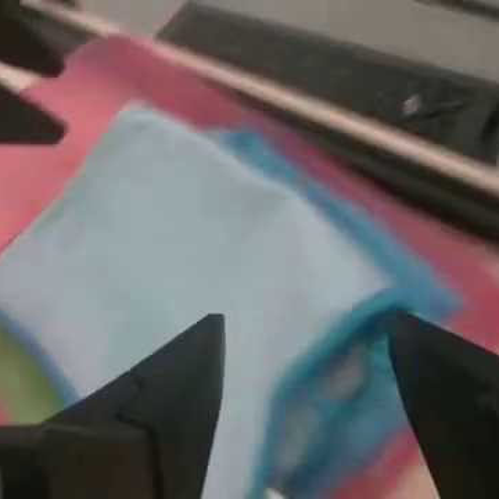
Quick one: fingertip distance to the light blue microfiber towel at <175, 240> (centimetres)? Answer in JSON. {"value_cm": 12.3}
